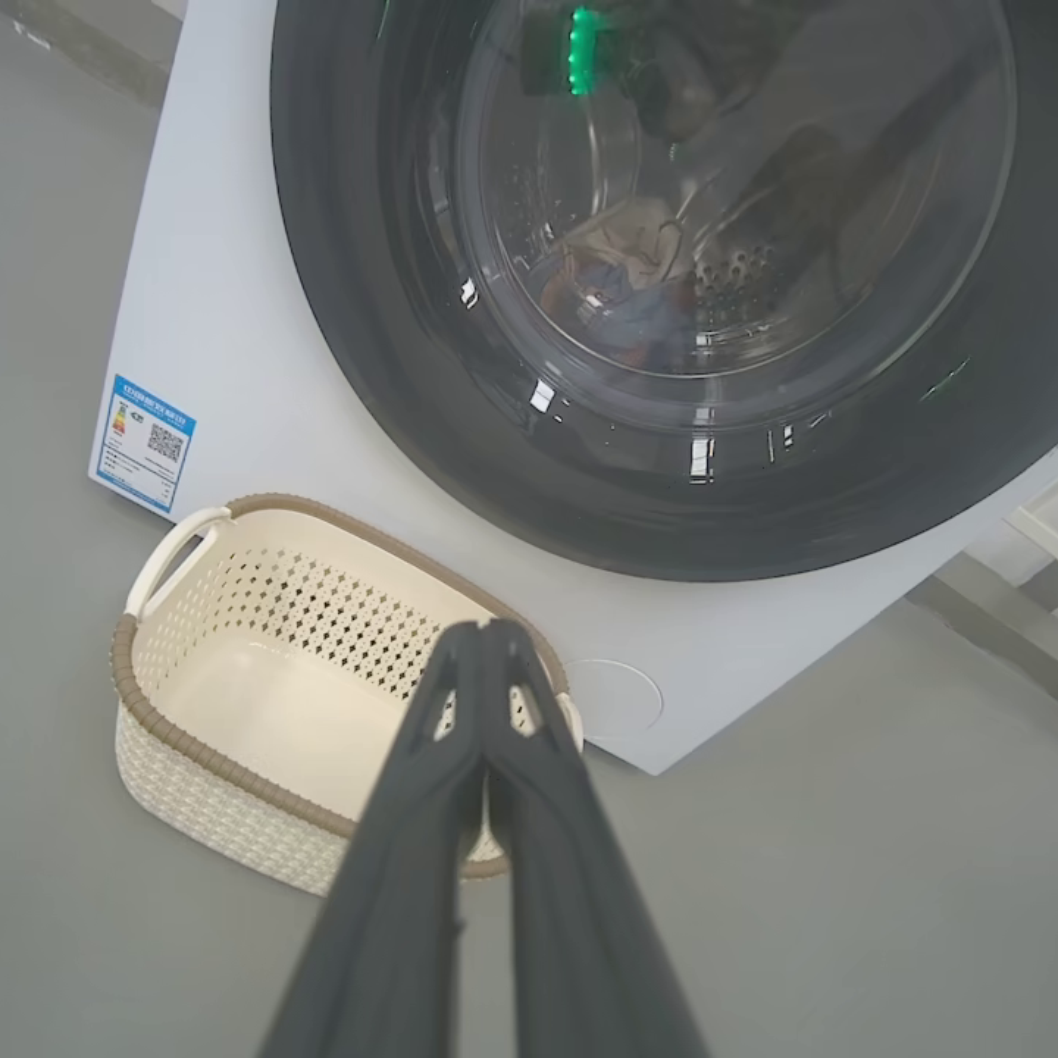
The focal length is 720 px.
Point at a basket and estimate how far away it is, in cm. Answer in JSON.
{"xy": [272, 648], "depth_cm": 58.1}
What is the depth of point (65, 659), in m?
0.49
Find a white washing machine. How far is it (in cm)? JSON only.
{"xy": [598, 394], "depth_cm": 47.7}
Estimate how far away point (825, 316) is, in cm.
44.8
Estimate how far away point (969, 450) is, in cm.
39.7
